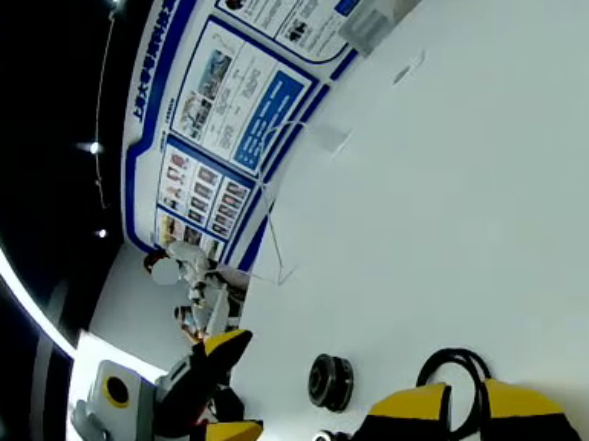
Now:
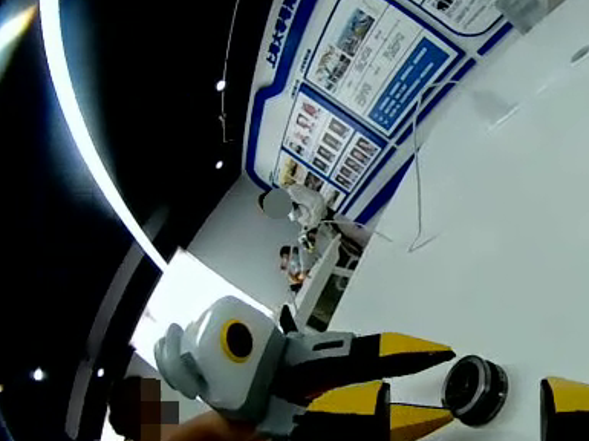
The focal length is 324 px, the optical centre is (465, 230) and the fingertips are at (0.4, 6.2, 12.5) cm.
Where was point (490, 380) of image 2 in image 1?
[335, 371]
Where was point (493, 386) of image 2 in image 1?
[339, 375]
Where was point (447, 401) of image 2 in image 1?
[312, 395]
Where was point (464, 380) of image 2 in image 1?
[318, 375]
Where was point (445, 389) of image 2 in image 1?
[309, 386]
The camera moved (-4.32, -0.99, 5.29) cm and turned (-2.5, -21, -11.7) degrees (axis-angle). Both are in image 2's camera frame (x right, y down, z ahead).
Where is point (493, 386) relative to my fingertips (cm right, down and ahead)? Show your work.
Match in image 1: (339, 375)
Lens distortion: large, but it mostly cancels out here
Corrected for the turn = (339, 375) rotated by (2.5, 21, 11.7) degrees = (441, 333)
Disparity in y = 333 - 386 = -53 px
Pixels from centre = 333 - 230 = 103 px
Depth = (focal length · move down - pixels from centre · move ahead) / disparity = (324 · (-0.99) - 103 · 5.29) / (-53) = (-320.76 - 544.87) / (-53) = -865.63 / (-53) = 16.3 cm
Right of the camera ≈ 1.5 cm
Down from the camera ≈ 8.6 cm
Offset = (right, down, depth) - fingertips = (1.5, 8.6, 16.3) - (0.4, 6.2, 12.5) = (1.1, 2.4, 3.8) cm
Between the fingers? no
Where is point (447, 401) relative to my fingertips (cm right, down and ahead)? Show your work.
Match in image 1: (312, 395)
Lens distortion: too large to triangulate
Depth by eye ≈ 17.7 cm
Right of the camera ≈ -1.1 cm
Down from the camera ≈ 10.4 cm
Offset = (right, down, depth) - fingertips = (-1.1, 10.4, 17.7) - (0.4, 6.2, 12.5) = (-1.5, 4.2, 5.2) cm
Between the fingers? no
